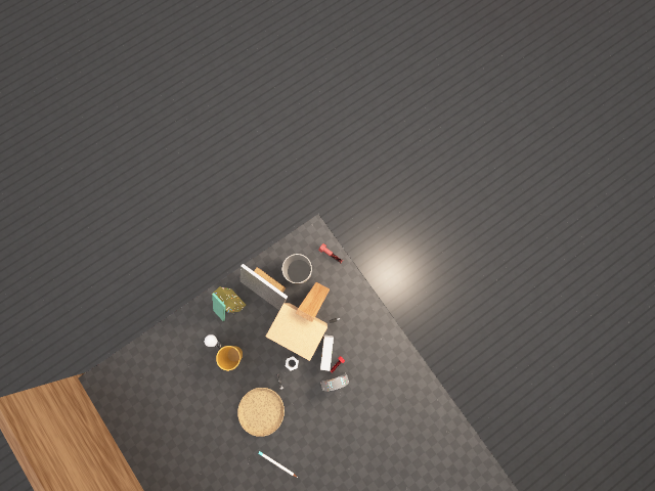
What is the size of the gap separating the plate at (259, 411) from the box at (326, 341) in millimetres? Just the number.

156

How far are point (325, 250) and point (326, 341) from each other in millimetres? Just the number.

294

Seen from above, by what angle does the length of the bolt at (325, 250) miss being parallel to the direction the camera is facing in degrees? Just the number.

58

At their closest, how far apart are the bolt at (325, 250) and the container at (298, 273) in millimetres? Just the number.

53

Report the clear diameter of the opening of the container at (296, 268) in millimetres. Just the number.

87

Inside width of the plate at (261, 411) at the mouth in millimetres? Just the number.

140

